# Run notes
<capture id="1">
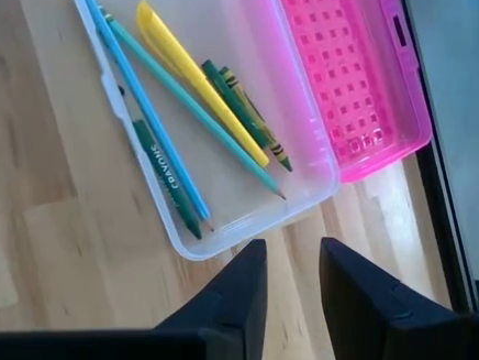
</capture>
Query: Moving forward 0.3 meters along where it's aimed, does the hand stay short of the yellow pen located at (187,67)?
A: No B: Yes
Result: A
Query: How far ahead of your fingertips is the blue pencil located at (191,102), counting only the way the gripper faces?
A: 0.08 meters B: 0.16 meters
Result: B
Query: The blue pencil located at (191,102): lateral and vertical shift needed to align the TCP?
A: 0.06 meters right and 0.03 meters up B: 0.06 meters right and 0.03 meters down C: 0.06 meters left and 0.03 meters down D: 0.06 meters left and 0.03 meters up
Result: D
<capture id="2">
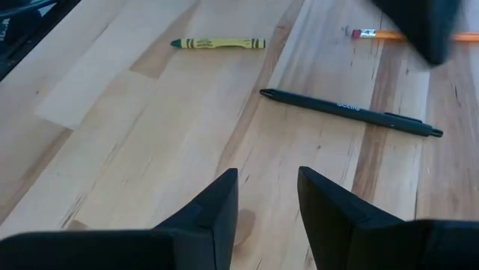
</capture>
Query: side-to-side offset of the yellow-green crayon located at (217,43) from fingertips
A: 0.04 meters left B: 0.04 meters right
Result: A
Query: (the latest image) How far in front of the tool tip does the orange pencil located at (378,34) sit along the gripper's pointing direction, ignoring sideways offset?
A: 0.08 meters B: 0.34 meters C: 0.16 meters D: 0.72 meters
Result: C
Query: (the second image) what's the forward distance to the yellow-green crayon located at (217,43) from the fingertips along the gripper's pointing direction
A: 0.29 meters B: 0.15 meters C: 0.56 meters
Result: B
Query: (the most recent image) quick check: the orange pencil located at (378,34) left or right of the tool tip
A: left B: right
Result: B
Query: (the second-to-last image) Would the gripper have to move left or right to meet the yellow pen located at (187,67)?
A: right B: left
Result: B
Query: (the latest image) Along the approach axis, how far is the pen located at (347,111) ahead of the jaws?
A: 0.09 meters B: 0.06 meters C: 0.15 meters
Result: A
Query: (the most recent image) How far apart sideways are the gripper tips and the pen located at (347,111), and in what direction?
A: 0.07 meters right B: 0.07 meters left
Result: A
